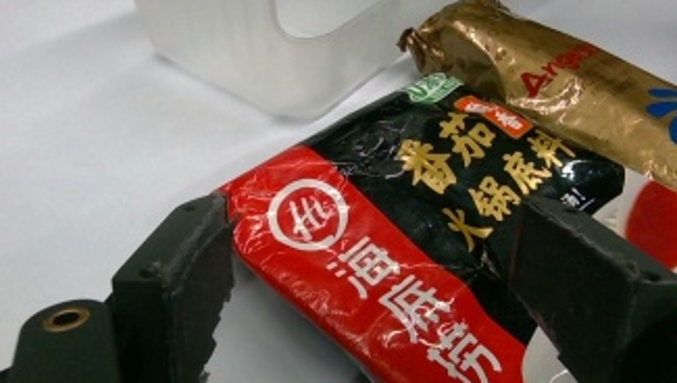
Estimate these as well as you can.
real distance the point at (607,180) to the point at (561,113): 42mm
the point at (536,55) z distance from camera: 221mm
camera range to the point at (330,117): 243mm
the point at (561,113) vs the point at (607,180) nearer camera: The point at (607,180)
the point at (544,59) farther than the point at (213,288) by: 140mm
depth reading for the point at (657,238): 161mm
